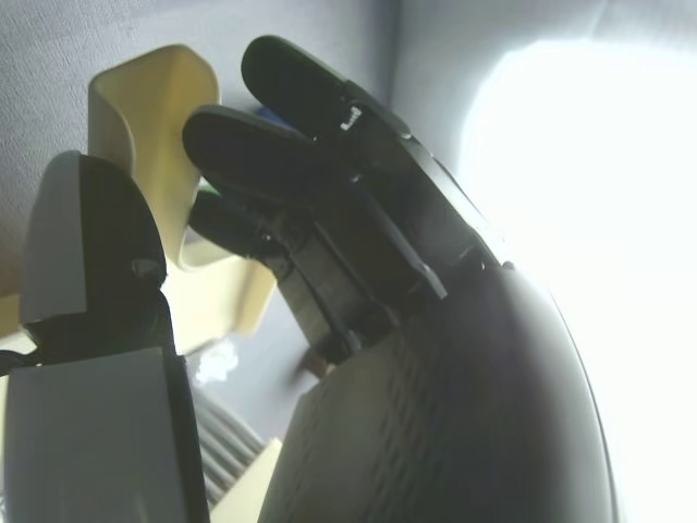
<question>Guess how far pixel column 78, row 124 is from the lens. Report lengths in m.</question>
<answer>0.133 m</answer>
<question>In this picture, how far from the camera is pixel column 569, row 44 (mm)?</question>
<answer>212 mm</answer>
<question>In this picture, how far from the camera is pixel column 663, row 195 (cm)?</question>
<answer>23.3 cm</answer>
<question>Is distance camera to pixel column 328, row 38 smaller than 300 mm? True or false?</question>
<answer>true</answer>
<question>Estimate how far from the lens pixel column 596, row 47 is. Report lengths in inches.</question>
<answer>8.0 in</answer>
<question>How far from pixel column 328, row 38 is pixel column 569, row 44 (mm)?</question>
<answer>145 mm</answer>
